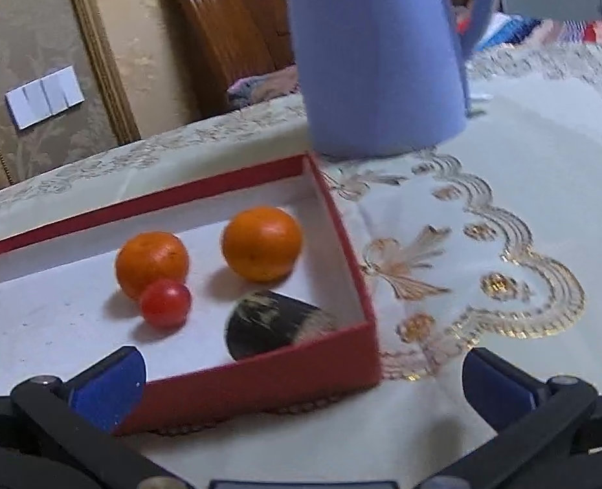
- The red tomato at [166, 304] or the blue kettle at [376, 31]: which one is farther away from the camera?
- the blue kettle
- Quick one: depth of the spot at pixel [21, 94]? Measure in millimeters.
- 890 mm
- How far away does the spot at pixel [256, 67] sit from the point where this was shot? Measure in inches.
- 49.5 in
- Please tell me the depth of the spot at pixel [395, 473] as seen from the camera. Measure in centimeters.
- 14.9 cm
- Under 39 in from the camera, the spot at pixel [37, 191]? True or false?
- true
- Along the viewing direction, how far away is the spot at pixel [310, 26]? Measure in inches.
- 14.9 in
